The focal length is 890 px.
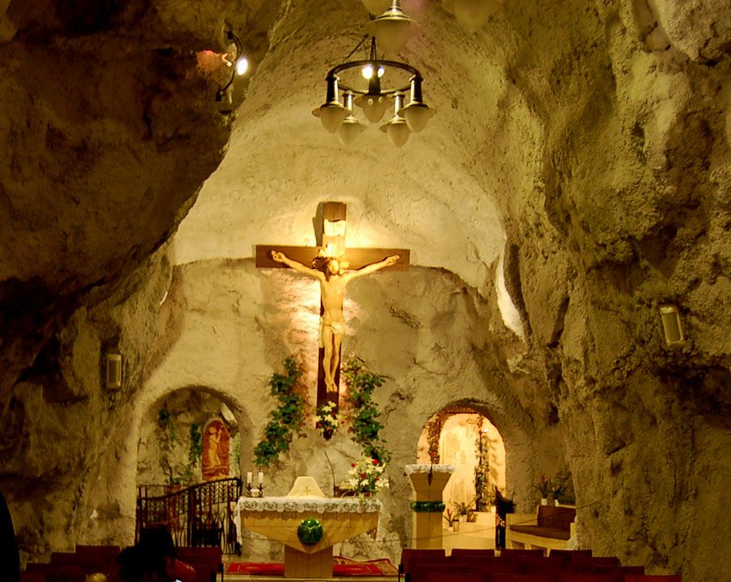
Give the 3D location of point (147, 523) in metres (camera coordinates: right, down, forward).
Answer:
(-3.36, 3.59, 13.78)

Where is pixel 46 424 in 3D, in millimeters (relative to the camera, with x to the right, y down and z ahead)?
(-2713, 1137, 7605)

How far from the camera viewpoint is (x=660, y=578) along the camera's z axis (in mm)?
5449

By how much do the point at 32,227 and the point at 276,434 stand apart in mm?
8076

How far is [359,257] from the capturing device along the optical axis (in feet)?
43.0

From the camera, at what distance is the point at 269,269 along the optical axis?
13688 mm

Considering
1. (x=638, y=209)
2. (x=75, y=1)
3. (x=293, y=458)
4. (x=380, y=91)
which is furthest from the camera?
(x=293, y=458)

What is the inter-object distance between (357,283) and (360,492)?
3892 mm

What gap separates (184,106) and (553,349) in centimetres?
535

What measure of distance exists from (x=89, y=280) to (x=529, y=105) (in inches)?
188

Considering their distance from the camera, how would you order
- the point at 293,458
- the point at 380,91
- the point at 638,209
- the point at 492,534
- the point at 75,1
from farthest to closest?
the point at 492,534 → the point at 293,458 → the point at 380,91 → the point at 638,209 → the point at 75,1

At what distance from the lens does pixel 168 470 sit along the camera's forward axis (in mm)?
17312

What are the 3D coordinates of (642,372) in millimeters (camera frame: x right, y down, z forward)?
(2502, 736, 8062)

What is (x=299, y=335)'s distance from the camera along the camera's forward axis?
44.8ft

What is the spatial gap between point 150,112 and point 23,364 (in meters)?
1.97

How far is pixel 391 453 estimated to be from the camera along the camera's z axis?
13.6 metres

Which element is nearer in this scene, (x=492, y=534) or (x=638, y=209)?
(x=638, y=209)

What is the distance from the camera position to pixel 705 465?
300 inches

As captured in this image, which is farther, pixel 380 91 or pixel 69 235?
pixel 380 91

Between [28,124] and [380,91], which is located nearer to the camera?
[28,124]

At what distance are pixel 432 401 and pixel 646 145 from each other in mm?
7715

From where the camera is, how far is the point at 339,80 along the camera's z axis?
1111 centimetres

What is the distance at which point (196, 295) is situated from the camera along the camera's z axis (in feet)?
43.7
